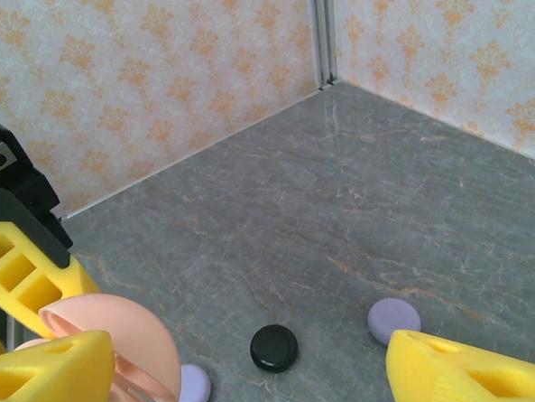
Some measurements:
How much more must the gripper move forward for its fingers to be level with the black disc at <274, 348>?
About 18.9 cm
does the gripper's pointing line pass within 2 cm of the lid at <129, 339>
No
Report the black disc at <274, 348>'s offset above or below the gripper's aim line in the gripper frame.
20.2 cm down
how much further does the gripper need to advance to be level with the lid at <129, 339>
About 0.5 cm
